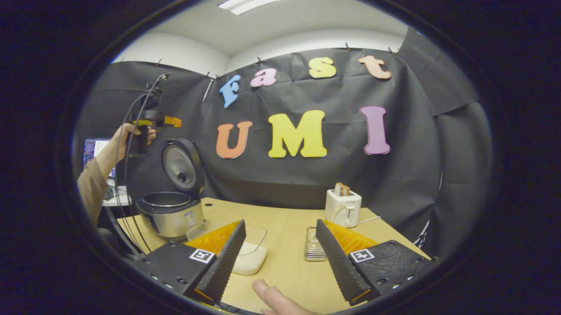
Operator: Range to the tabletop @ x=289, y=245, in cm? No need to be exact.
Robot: It's 44 cm away.
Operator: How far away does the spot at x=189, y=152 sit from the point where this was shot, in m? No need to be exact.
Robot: That's 0.40 m.
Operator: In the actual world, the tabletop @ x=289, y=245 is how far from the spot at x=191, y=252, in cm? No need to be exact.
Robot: approx 45 cm
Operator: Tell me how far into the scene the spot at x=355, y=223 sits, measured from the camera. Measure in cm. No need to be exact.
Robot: Looks like 50 cm.
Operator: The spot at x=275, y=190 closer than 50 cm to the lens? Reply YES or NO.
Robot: NO
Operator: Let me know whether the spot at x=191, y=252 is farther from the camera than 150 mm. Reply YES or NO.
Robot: NO
